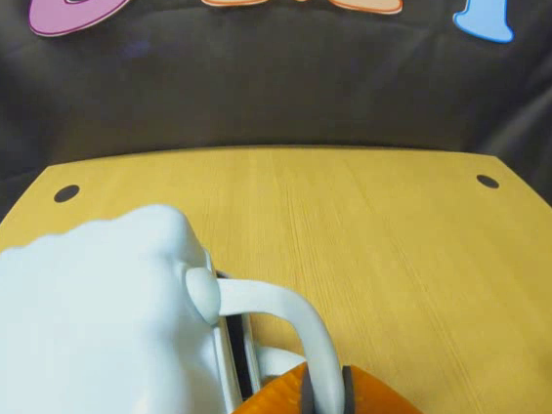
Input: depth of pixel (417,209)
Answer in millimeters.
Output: 464 millimetres.
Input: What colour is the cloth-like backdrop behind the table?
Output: The backdrop is black.
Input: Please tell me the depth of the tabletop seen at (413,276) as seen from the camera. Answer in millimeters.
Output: 344 millimetres.
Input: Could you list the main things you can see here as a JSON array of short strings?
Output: ["wooden tabletop", "dark backdrop with colourful shapes", "white object with a curved handle", "orange gripper parts", "two dark round spots on the tabletop"]
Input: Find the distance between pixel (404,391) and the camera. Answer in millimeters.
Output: 221 millimetres.
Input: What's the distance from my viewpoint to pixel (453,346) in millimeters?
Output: 257 millimetres.
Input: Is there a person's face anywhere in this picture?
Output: No, there isn't.
